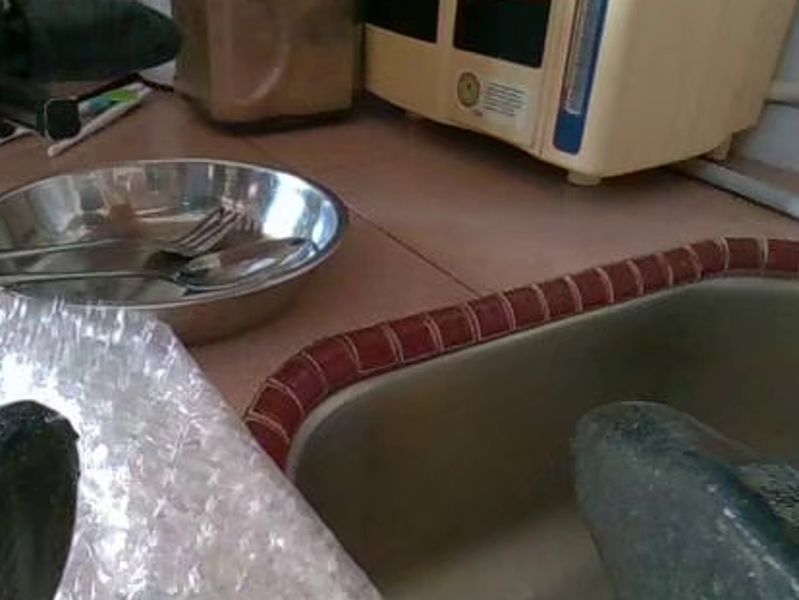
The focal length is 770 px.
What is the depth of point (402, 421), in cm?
31.7
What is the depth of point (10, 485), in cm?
7.6
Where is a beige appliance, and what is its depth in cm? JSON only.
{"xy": [608, 58], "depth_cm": 35.8}
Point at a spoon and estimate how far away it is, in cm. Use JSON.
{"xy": [217, 271], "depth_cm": 33.5}
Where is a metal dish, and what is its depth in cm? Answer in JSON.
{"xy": [157, 199], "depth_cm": 36.2}
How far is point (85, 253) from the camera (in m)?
0.340
